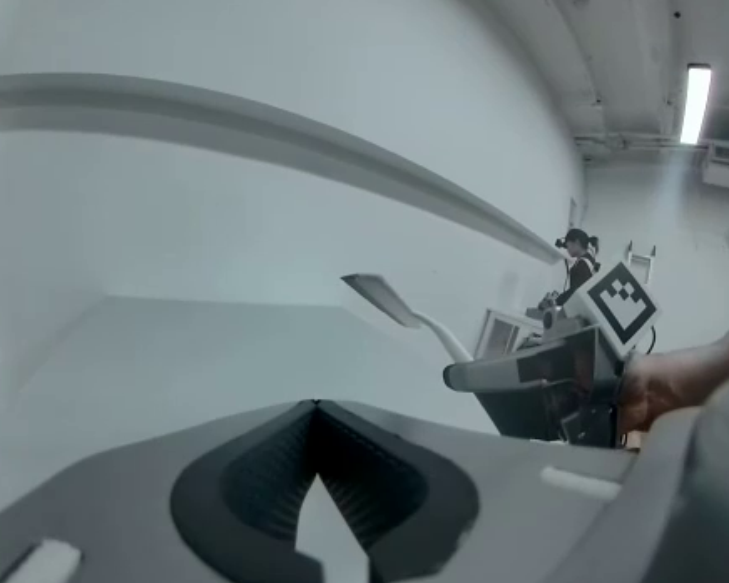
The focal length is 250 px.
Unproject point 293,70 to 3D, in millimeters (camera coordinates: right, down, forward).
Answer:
(-219, -782, 688)

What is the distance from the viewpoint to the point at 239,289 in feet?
3.022

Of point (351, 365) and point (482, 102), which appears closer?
point (351, 365)

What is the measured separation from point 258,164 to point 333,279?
23.63 inches

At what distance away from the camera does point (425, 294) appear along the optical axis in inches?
63.18

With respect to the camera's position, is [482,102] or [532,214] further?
[532,214]

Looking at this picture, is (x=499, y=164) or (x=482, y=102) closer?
(x=482, y=102)

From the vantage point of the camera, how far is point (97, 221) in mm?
544

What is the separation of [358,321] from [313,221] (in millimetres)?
467

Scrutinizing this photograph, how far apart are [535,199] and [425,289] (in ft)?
5.016

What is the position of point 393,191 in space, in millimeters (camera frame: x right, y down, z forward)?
(158, -508, 1242)

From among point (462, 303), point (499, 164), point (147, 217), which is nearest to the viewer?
point (147, 217)

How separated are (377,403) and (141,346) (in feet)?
1.841

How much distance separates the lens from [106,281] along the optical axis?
1.995ft

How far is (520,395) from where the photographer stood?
20.0 cm

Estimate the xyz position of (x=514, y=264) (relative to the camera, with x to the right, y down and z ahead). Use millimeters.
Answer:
(1444, -245, 2320)

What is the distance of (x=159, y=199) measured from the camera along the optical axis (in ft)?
2.160

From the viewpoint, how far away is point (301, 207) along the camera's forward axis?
3.227ft

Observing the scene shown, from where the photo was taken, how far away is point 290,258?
1.013 metres

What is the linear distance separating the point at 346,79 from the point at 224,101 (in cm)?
48.6

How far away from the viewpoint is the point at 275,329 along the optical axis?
0.769 metres

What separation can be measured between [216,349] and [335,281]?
2.283 feet

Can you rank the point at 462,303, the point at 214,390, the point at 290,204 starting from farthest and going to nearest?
the point at 462,303
the point at 290,204
the point at 214,390
